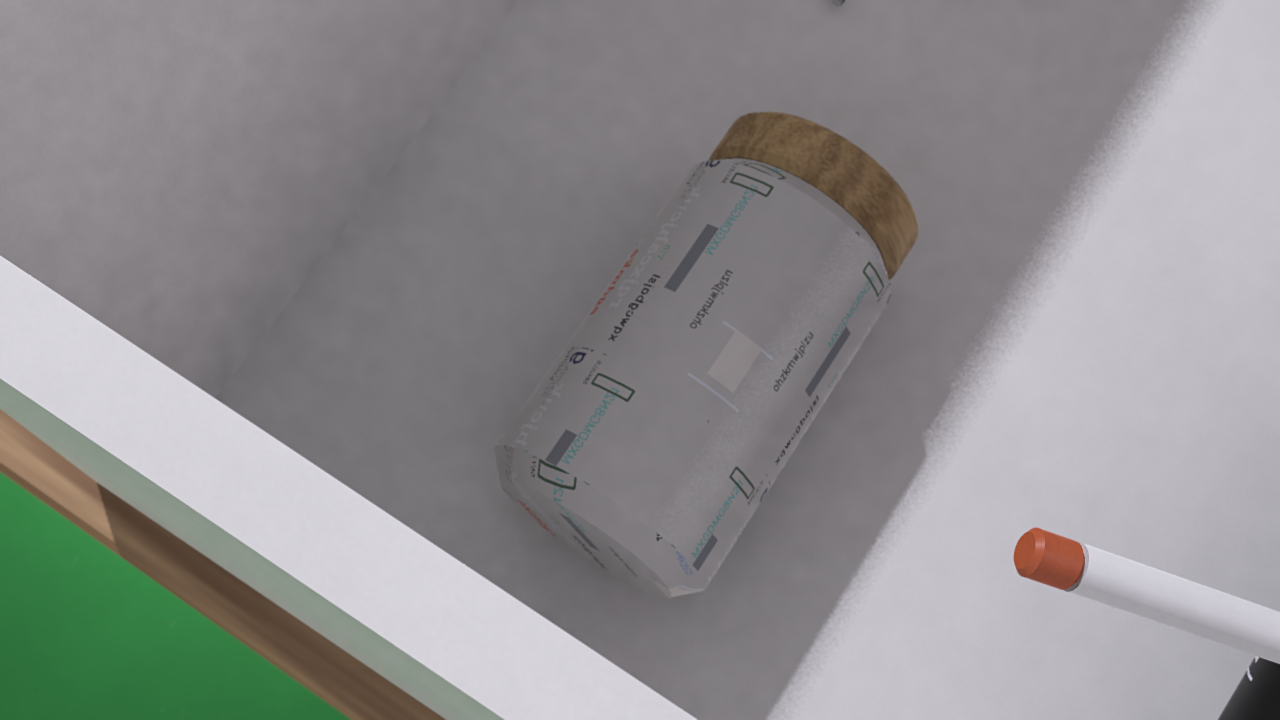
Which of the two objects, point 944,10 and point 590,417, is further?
point 944,10

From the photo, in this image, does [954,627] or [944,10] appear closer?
[954,627]

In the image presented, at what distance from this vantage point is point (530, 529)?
0.41 m

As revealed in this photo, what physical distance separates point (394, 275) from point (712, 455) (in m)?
0.12

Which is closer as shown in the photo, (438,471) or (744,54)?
(438,471)

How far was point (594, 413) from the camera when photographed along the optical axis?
0.36m

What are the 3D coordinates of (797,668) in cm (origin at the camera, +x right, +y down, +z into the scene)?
(4.0, 7.9, 40.8)

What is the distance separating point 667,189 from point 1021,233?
3.94 inches

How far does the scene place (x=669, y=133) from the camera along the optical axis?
448 millimetres

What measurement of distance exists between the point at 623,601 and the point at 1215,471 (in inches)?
6.46

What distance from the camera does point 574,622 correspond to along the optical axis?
408 millimetres

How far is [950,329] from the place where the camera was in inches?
17.18

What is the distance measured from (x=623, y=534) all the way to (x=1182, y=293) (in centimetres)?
18.6

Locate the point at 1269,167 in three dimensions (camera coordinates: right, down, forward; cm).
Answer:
(18.0, -5.5, 45.6)

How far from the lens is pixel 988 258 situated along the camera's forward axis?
0.44 meters

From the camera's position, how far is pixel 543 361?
1.403 feet

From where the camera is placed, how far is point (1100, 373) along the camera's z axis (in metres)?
0.43
